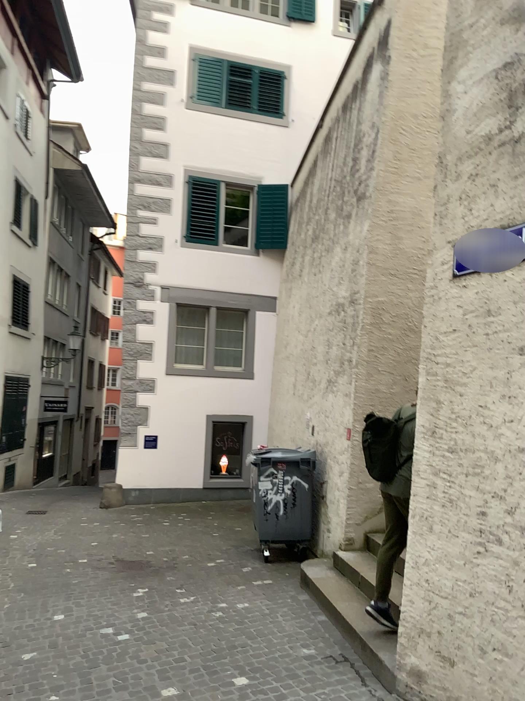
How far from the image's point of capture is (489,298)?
3.32m

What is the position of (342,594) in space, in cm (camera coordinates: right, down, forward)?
(63, 198, 472)

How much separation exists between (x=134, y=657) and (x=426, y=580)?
2232 millimetres

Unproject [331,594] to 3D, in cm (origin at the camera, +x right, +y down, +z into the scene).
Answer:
(55, 200, 477)

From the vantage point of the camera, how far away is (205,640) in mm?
4469

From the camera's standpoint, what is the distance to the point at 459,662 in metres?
3.18

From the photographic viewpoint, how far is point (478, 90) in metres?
3.61

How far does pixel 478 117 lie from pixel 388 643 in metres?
3.48

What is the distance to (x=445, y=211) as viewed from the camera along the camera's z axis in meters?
3.76

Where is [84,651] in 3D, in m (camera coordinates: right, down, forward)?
(-1.33, 2.26, 4.36)

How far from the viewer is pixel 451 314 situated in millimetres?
3596

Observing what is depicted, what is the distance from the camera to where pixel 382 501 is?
439cm

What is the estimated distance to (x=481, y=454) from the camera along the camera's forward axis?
10.6ft

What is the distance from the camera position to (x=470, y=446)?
10.8 ft
